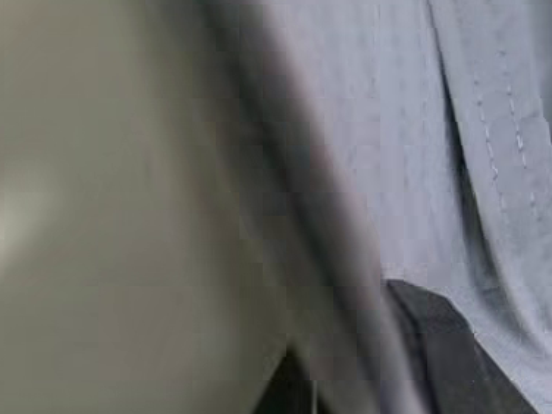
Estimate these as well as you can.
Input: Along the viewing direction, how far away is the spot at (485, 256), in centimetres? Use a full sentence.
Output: The estimated depth of the spot at (485, 256) from the camera is 11.4cm.
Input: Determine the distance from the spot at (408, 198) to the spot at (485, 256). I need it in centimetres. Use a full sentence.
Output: The actual distance between the spot at (408, 198) and the spot at (485, 256) is close to 2.3cm.
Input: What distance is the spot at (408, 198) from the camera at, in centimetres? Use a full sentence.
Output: As far as I can tell, the spot at (408, 198) is 10.4cm from the camera.
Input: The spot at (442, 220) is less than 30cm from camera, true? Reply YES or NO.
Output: YES
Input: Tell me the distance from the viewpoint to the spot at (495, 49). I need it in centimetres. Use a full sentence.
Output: The spot at (495, 49) has a depth from the camera of 10.7cm.
